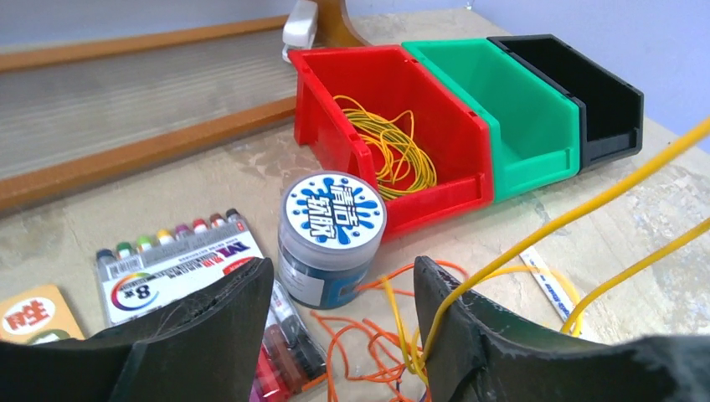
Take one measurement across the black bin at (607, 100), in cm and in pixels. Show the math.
True span: about 18.1 cm
Edges: (544, 35), (627, 156)
Span in the image = sqrt((627 - 544)^2 + (156 - 35)^2) = 147 px
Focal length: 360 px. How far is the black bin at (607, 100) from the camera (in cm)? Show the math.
Depth = focal length * true span / span in the image = 360 * 18.1 / 147 = 44.3 cm
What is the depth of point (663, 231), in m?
0.367
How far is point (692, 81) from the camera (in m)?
0.505
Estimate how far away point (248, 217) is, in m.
0.284
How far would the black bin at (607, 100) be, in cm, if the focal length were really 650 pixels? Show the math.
Depth = focal length * true span / span in the image = 650 * 18.1 / 147 = 80.0 cm
